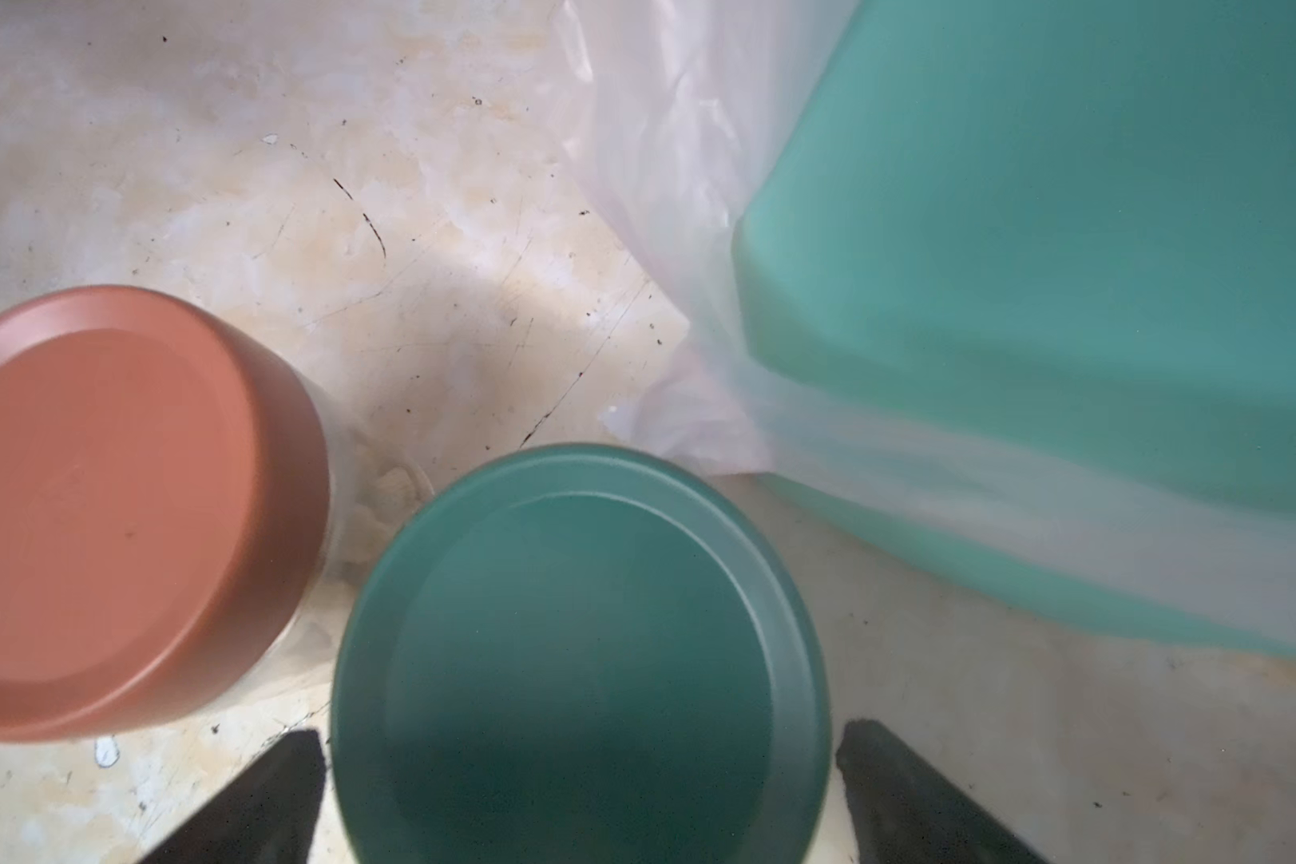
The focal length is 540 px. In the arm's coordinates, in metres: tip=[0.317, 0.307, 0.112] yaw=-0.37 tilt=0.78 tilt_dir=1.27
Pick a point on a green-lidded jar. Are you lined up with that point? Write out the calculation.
Green-lidded jar: at (578, 686)
Where the gripper would land if lowered straight down: (580, 774)
Offset right in the picture ≈ 0.000 m
Offset up in the picture ≈ 0.015 m
Picture right, in the arm's axes = (cos(yaw), sin(yaw)) = (cos(-0.37), sin(-0.37)) = (0.932, -0.362)
Picture up, in the arm's axes = (-sin(yaw), cos(yaw)) = (0.362, 0.932)
Move = offset right · picture right + offset up · picture up = 0.000 · (0.932, -0.362) + 0.015 · (0.362, 0.932) = (0.005, 0.014) m
New position = tip + move = (0.317, 0.307) + (0.005, 0.014) = (0.322, 0.321) m
Length of the move = √(0.005² + 0.014²) = 0.015 m
Lined up (within 0.02 m)? 0.015 < 0.02, so yes
